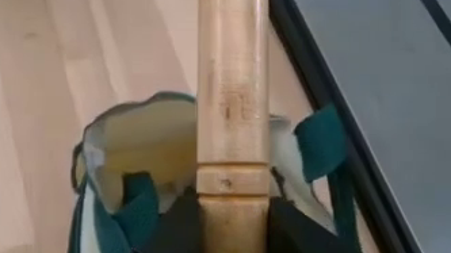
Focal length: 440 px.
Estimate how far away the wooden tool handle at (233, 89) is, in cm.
10.8
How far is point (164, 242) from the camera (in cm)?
7.9
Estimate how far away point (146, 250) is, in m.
0.076
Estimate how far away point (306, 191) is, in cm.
19.2
